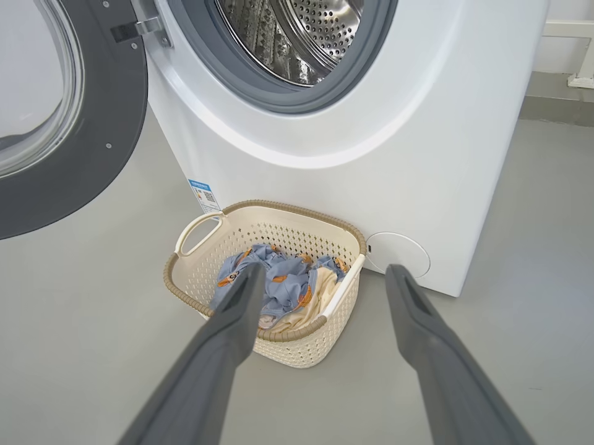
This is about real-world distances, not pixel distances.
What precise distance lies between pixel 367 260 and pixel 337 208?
0.111 metres

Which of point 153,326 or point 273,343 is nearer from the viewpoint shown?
point 273,343

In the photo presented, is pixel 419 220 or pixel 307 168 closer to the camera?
pixel 419 220

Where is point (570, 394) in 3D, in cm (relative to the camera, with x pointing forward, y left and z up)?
(35.0, -33.9, -21.5)

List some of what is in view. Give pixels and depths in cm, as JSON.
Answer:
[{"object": "washer", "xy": [353, 142], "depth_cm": 39.3}, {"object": "door", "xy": [106, 155], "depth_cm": 45.9}]

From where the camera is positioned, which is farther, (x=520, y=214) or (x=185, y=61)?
(x=520, y=214)

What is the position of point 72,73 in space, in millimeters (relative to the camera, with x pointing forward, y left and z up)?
(391, 284, 188)

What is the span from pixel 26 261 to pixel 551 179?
125.3 cm

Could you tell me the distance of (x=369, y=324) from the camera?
475 millimetres

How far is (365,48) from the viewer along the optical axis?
0.310 meters

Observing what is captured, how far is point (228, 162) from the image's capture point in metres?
0.548

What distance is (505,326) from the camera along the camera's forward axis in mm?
429

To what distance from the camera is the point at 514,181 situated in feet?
2.187

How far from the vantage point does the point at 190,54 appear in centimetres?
45.2

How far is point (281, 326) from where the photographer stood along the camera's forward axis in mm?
450

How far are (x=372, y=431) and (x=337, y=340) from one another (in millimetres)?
124

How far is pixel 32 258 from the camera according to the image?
767 millimetres

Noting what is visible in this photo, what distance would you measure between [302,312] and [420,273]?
18.9cm
